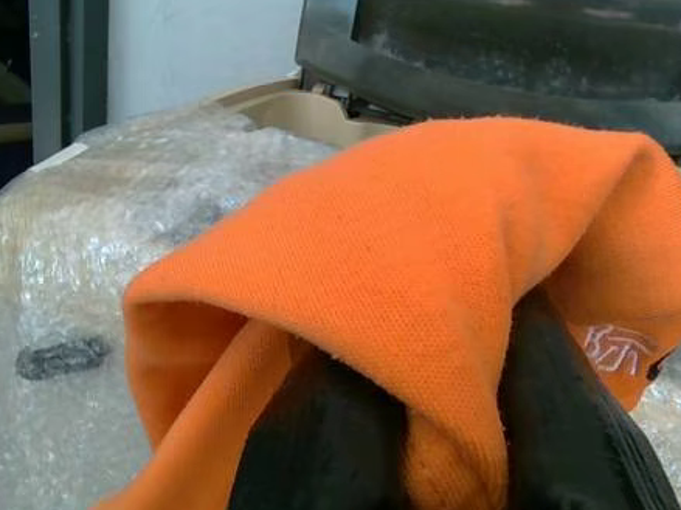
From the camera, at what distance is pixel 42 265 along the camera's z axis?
1.063 feet

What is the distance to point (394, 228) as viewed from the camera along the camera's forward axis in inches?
2.59

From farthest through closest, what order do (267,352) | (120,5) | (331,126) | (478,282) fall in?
(120,5) > (331,126) > (267,352) > (478,282)

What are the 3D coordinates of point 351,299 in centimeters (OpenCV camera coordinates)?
(0.1, 0.4, 6.1)

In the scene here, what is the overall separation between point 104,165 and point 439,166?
30.9 cm

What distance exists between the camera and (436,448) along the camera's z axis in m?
0.060

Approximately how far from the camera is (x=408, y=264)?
2.46 inches

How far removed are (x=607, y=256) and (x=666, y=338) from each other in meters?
0.017

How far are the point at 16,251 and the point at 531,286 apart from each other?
31.8 centimetres

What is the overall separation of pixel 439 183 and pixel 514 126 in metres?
0.022

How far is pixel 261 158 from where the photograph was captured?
340 millimetres

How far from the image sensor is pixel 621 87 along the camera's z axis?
1.660ft

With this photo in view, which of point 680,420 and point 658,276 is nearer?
point 658,276

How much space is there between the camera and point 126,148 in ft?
1.191

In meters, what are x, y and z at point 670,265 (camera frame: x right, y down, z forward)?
(0.047, 0.002, 0.087)

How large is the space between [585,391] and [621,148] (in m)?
0.040

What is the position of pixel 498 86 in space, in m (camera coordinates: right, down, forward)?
(0.138, -0.147, 0.540)

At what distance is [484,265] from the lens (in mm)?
64

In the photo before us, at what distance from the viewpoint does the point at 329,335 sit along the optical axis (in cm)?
6.0

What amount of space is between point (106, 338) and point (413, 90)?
0.348m

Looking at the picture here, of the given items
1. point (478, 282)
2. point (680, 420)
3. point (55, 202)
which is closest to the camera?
point (478, 282)

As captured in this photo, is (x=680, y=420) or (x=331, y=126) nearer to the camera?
(x=680, y=420)
